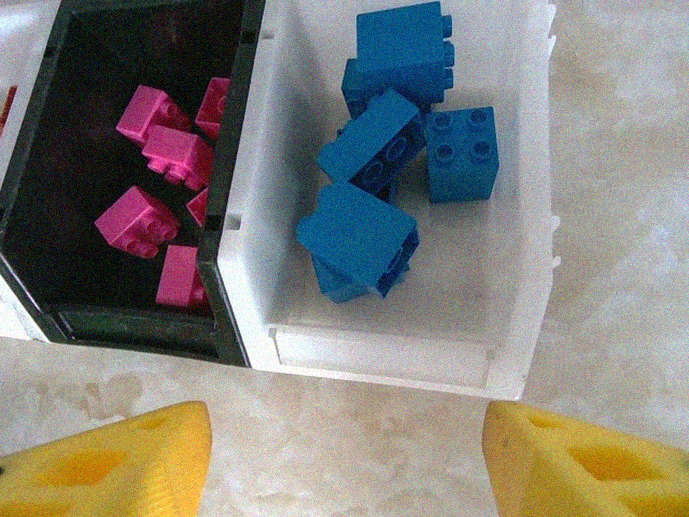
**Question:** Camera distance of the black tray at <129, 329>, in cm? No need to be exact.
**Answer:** 21 centimeters

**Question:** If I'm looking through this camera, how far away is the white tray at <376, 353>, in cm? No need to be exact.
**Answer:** 18 centimeters

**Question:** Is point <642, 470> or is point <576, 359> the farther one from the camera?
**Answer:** point <576, 359>

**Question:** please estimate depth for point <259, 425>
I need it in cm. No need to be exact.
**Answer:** 22 centimeters

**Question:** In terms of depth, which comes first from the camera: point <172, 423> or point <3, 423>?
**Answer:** point <172, 423>

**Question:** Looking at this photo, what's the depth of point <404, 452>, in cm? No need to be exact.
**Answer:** 21 centimeters

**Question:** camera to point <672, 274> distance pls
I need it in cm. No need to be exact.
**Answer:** 20 centimeters

